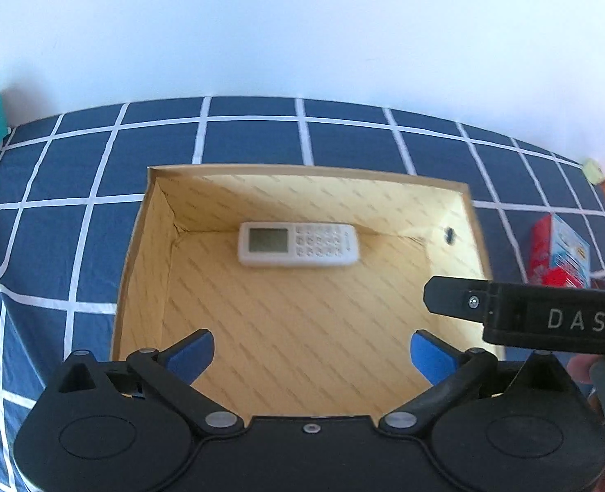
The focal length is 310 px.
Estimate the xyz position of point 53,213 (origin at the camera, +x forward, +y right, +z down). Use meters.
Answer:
(0.336, -0.366, -0.052)

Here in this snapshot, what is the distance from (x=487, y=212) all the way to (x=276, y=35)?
411 millimetres

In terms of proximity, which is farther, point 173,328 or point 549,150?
point 549,150

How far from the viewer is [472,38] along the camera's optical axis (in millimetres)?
349

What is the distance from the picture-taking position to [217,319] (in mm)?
300

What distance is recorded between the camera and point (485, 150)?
19.02 inches

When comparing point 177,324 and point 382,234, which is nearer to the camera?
point 177,324

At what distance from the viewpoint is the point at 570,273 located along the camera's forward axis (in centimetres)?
32.0

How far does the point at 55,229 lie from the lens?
1.065 feet

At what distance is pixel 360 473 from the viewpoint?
43 millimetres

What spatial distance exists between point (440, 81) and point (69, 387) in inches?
22.73

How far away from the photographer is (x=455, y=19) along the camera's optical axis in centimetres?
32.4

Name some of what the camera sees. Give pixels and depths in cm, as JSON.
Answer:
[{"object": "open cardboard box", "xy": [472, 216], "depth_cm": 26.8}, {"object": "white remote control", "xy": [298, 243], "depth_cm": 32.6}]

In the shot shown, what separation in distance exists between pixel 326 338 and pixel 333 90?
382 millimetres

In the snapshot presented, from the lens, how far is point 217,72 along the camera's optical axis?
39.7 centimetres

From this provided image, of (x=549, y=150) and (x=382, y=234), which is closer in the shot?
(x=382, y=234)

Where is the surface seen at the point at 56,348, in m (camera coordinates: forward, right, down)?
(0.258, -0.293, 0.117)

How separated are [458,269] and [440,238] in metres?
0.053
